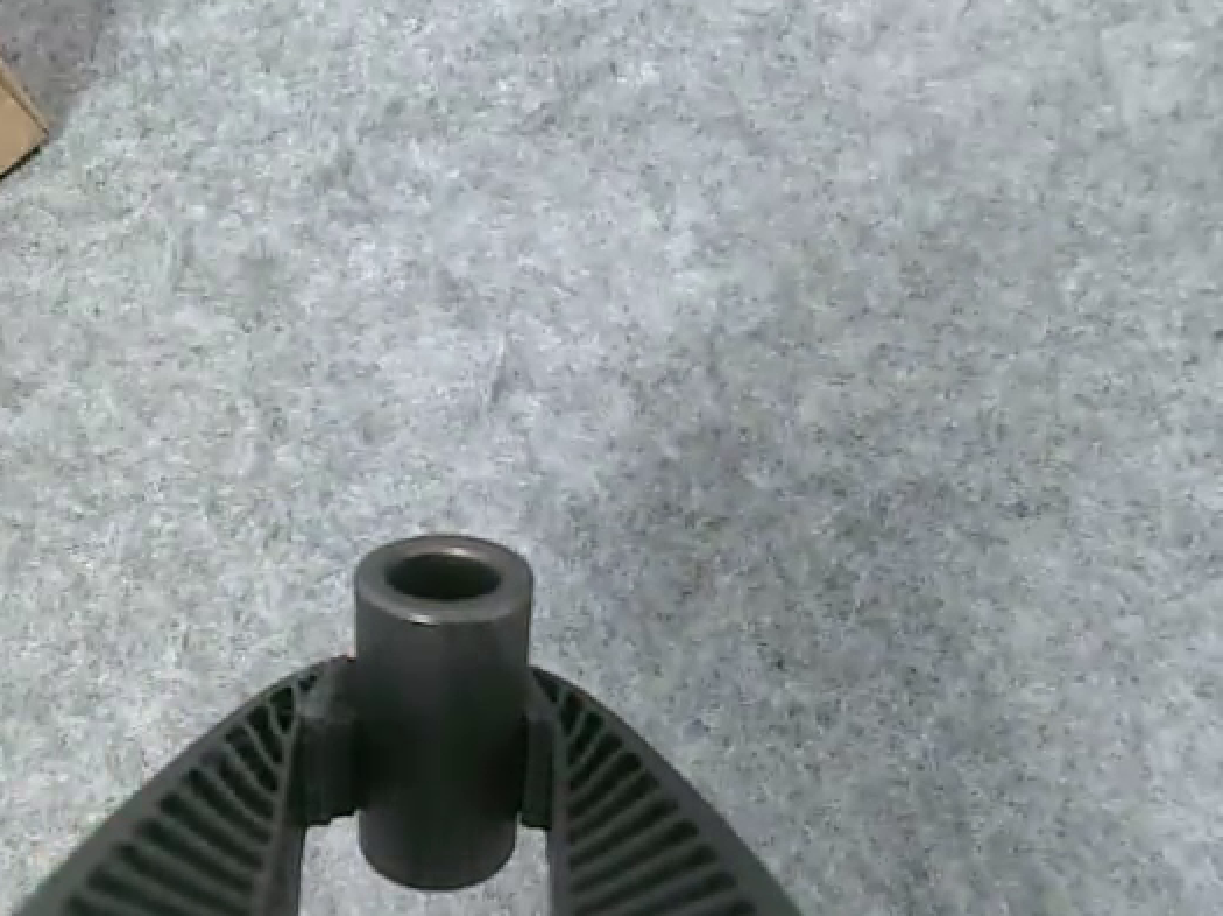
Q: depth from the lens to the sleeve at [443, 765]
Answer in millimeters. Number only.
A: 116
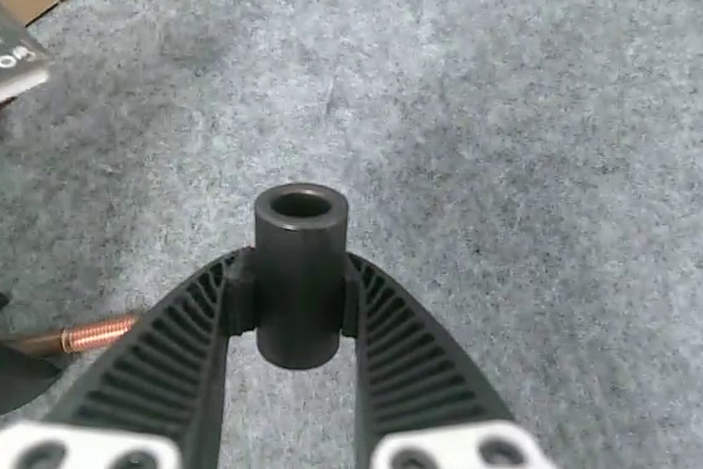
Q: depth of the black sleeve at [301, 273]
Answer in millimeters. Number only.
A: 113
